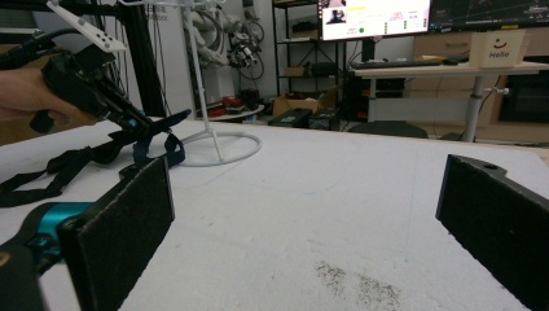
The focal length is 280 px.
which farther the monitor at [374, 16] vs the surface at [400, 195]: the monitor at [374, 16]
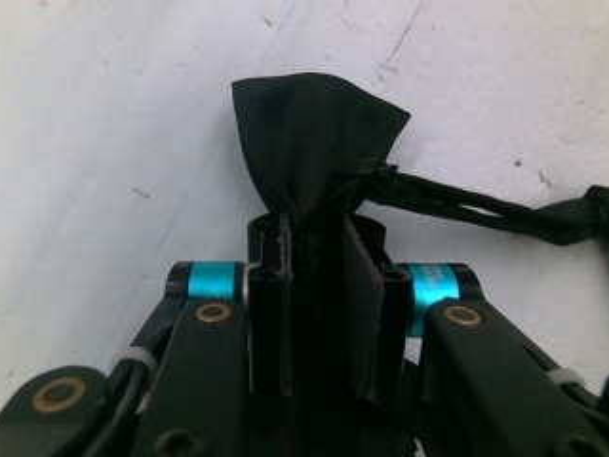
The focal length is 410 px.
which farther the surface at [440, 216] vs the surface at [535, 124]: the surface at [535, 124]
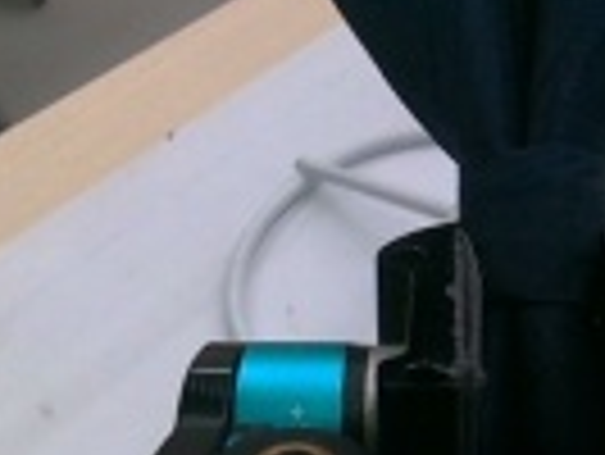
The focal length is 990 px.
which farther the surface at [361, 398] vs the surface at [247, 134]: the surface at [247, 134]
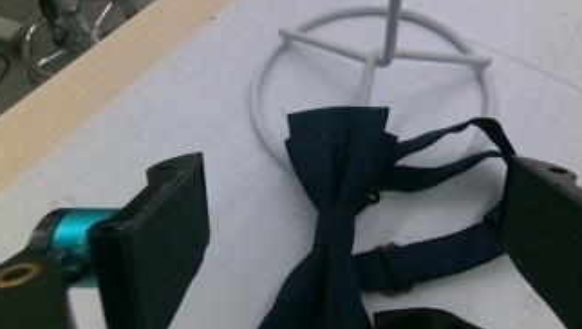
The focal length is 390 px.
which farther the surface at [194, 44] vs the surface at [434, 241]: the surface at [194, 44]
